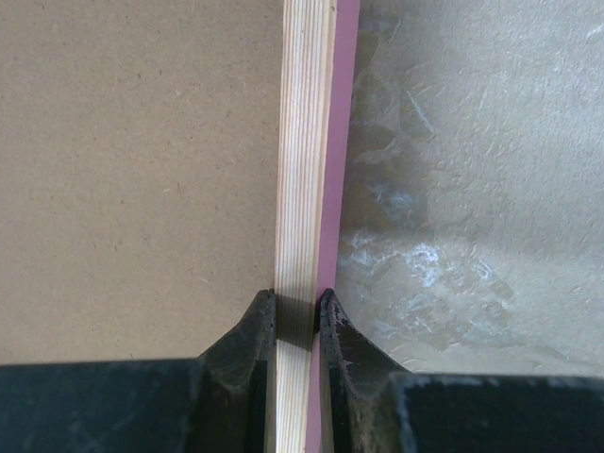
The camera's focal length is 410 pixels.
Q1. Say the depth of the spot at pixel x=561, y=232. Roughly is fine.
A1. Its depth is about 16 cm.

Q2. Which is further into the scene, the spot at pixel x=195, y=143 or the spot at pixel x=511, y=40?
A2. The farther one is the spot at pixel x=195, y=143.

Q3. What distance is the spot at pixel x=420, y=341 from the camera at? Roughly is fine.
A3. Around 20 cm.

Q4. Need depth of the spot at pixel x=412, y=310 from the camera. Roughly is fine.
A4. 19 cm from the camera.

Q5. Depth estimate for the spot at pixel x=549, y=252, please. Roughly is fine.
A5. The spot at pixel x=549, y=252 sits about 16 cm away.

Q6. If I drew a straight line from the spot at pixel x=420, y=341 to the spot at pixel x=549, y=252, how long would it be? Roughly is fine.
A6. It comes to 7 cm.

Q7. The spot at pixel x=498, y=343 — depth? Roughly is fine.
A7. Roughly 19 cm.

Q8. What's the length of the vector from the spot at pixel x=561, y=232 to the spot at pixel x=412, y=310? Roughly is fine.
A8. They're about 7 cm apart.

